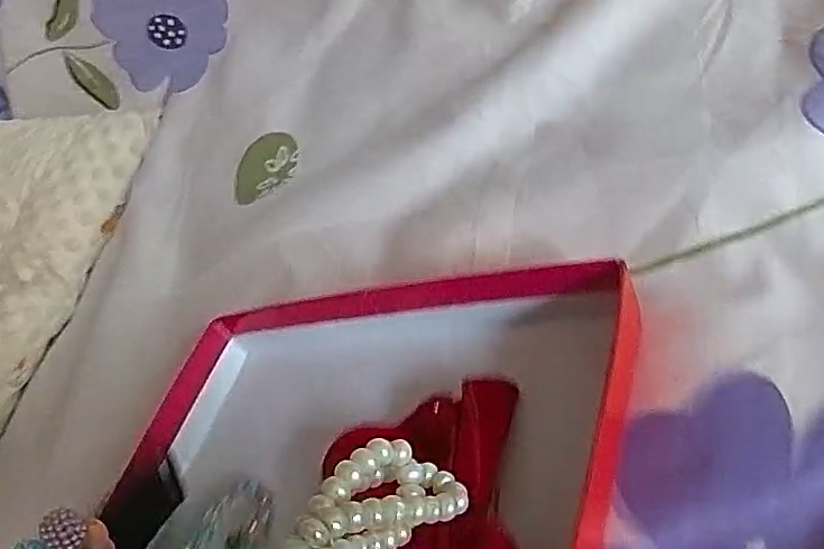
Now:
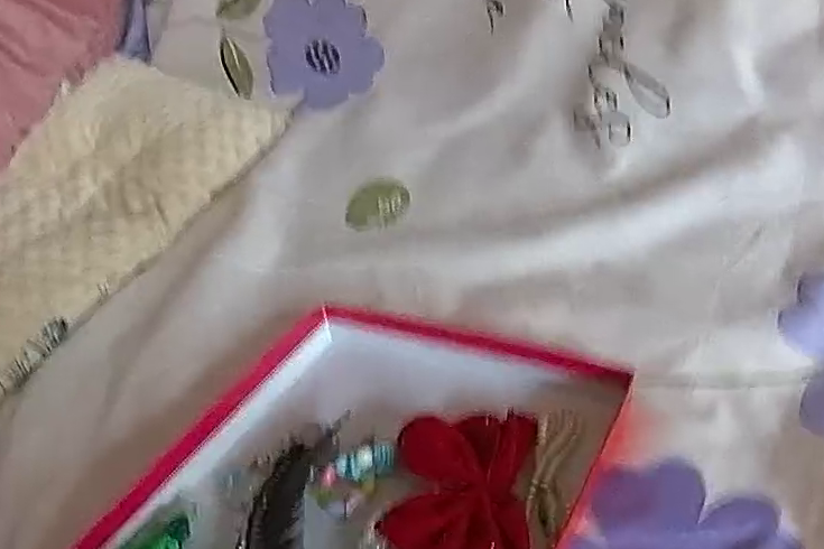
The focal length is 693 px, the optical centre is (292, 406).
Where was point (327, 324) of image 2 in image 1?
[232, 339]
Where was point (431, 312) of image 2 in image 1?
[351, 273]
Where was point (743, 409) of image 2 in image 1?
[804, 255]
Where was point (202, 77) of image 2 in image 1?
[63, 108]
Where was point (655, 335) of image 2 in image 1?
[644, 194]
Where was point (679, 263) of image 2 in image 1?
[644, 84]
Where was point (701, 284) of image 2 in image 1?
[682, 100]
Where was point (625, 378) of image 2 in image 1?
[611, 273]
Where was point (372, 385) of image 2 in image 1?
[302, 400]
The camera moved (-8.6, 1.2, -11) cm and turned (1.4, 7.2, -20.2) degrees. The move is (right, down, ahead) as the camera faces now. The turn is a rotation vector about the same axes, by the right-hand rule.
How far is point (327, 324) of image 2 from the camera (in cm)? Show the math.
Same point in image 1: (232, 339)
Lens distortion: small
Corrected for the turn = (232, 339) rotated by (-1.4, -7.2, 20.2) degrees = (169, 323)
Disparity in x = 169 - 327 = -158 px
Pixels from centre = 169 - 292 = -123 px
Depth = (focal length · move right - pixels from centre · move ahead) / disparity = (693 · (-8.6) - (-123) · (-11)) / (-158) = (-5959.8 - 1353) / (-158) = -7312.8 / (-158) = 46.3 cm
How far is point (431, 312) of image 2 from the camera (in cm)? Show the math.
Same point in image 1: (351, 273)
Lens distortion: small
Corrected for the turn = (351, 273) rotated by (-1.4, -7.2, 20.2) degrees = (304, 304)
Disparity in x = 304 - 431 = -127 px
Pixels from centre = 304 - 292 = 12 px
Depth = (focal length · move right - pixels from centre · move ahead) / disparity = (693 · (-8.6) - 12 · (-11)) / (-127) = (-5959.8 - (-132)) / (-127) = -5827.8 / (-127) = 45.9 cm
